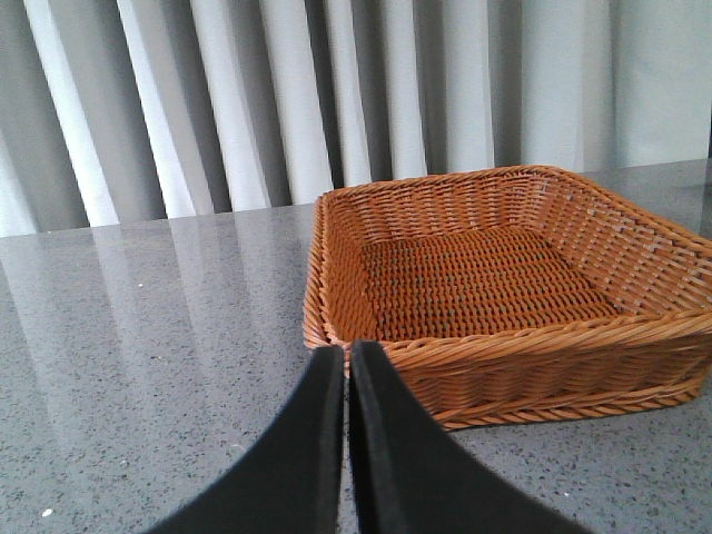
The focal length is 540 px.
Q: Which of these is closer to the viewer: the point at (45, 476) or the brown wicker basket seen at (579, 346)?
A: The brown wicker basket seen at (579, 346).
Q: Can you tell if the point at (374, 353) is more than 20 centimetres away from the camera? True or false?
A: False
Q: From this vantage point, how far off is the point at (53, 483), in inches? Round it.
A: Its depth is about 12 inches.
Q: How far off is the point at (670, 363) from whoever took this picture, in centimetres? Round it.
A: It's 27 centimetres away.
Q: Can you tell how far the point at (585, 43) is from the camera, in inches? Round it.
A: Looks like 28 inches.
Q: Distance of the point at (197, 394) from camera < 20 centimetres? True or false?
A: False
